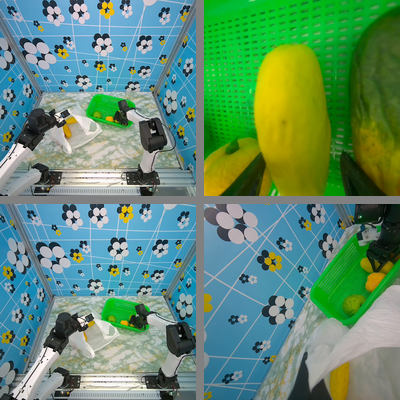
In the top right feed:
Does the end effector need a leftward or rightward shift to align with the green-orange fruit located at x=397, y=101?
Going by the photo, right.

